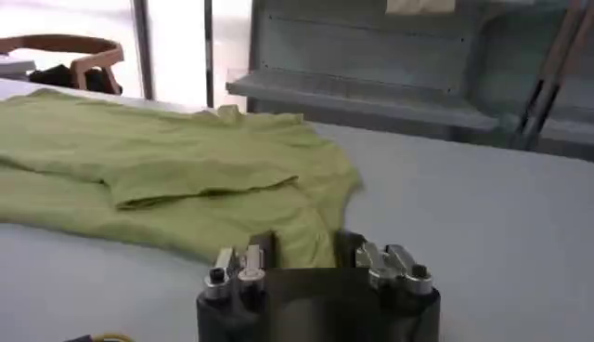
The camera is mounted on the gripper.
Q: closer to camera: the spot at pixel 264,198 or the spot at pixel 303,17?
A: spot at pixel 264,198
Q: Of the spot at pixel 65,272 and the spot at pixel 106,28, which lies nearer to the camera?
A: spot at pixel 65,272
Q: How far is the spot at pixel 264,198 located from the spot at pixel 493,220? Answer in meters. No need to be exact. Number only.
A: 0.2
